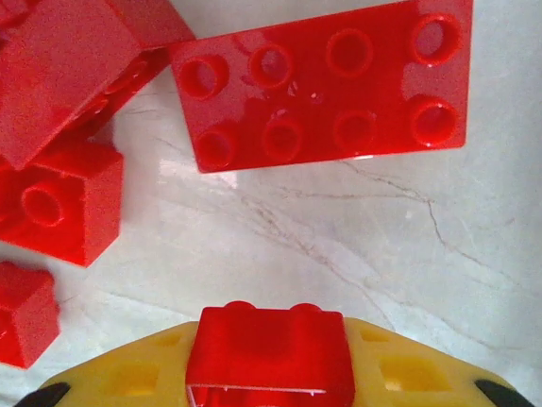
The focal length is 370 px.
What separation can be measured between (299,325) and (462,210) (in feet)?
0.209

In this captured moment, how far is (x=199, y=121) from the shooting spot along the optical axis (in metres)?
0.086

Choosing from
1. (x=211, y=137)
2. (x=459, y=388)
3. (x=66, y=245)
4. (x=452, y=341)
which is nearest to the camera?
(x=459, y=388)

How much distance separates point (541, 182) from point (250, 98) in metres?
0.082

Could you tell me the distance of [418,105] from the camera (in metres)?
0.078

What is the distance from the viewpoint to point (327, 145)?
0.280 ft

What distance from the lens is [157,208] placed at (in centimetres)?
12.5

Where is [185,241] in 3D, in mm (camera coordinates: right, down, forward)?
(-30, 13, 129)

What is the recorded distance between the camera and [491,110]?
0.096 meters

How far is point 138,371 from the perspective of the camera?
0.068m

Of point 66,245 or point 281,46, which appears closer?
point 281,46

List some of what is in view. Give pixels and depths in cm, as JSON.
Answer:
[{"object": "bench", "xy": [456, 246], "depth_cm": 11.4}]

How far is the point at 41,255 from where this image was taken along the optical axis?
14.4cm

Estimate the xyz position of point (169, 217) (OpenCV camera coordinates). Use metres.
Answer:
(-0.035, 0.005, 0.126)

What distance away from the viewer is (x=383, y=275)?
0.403 ft

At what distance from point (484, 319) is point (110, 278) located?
13.5 cm

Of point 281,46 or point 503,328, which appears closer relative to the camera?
point 281,46

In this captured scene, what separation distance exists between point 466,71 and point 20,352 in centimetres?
16.6
